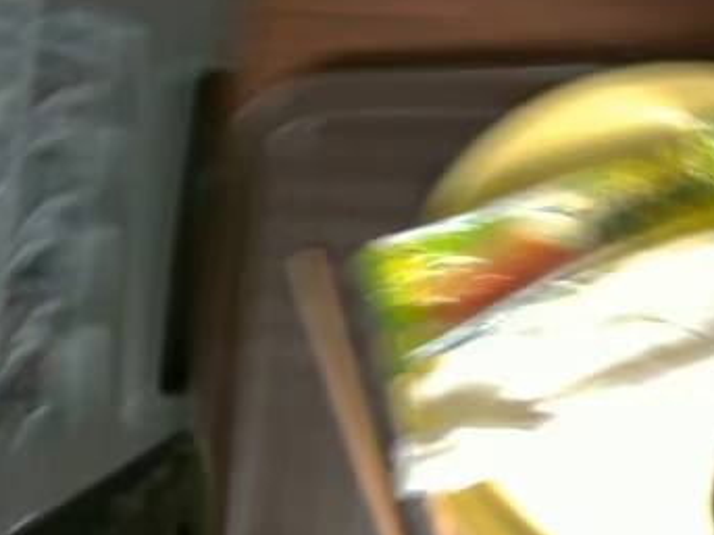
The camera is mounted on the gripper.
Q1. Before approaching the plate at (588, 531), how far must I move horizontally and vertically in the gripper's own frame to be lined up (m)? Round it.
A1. Right: 0.05m / down: 0.12m.

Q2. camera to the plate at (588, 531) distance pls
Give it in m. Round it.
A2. Roughly 0.24m.

